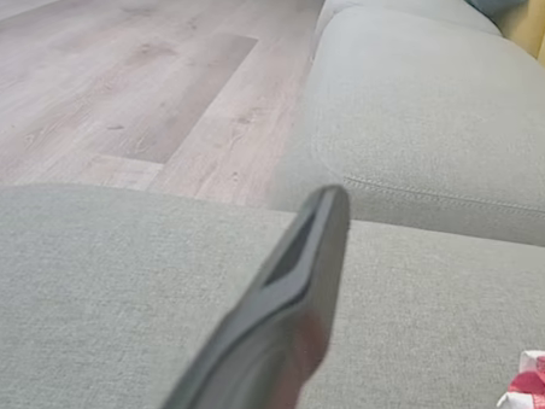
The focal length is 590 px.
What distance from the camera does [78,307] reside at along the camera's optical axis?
379 mm

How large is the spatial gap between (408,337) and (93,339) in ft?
0.56

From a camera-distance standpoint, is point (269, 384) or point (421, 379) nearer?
point (269, 384)

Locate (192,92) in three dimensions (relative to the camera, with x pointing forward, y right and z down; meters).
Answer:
(1.785, -0.216, -0.319)

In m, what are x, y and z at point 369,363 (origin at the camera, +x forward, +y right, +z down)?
(0.338, 0.054, 0.089)

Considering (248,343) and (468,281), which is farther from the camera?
(468,281)

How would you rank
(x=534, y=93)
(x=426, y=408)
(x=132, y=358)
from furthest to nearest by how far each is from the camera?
(x=534, y=93), (x=132, y=358), (x=426, y=408)

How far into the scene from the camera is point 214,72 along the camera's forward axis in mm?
1979

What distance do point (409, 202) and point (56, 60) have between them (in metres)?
1.47

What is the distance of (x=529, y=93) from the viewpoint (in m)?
0.99

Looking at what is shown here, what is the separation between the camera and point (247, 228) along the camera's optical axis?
1.570 ft

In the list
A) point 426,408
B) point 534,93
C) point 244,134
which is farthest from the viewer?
point 244,134

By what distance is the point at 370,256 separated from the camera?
449 mm

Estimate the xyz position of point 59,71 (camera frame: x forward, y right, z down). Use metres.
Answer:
(1.786, -0.551, -0.361)

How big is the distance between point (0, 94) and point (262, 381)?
1.66 meters

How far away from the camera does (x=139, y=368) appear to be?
33.5 centimetres

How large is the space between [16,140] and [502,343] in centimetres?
123.9

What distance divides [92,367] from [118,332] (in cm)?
2.8

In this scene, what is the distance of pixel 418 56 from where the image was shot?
108.3 centimetres

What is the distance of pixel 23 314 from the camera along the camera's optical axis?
1.218 ft

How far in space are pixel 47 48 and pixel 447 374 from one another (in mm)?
1848

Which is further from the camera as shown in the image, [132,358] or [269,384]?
[132,358]

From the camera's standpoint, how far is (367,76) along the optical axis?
926 millimetres
